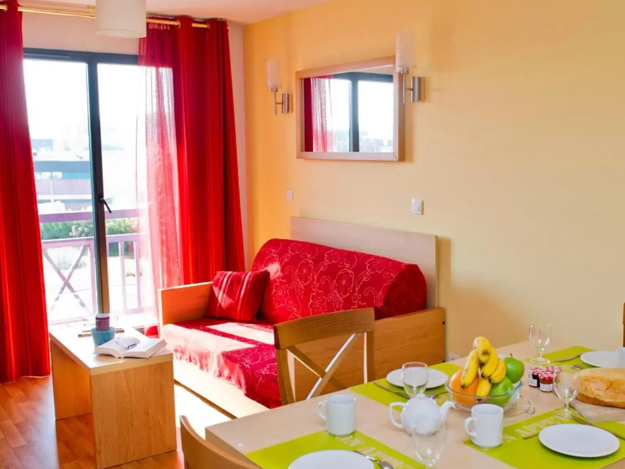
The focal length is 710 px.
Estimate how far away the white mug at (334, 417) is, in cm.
184.5
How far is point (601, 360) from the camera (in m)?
2.416
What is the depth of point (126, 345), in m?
3.496
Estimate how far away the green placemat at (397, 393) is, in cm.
215.4
